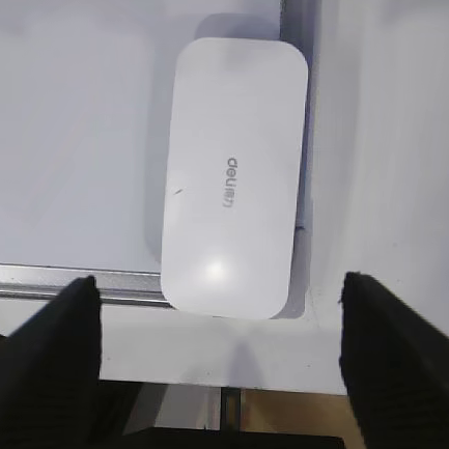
fingertip-to-eraser at pixel 231,167 lateral offset ... 8 millimeters to the right
the eraser at pixel 231,167 forward distance from tips along the gripper's pointing direction ... 118 millimeters
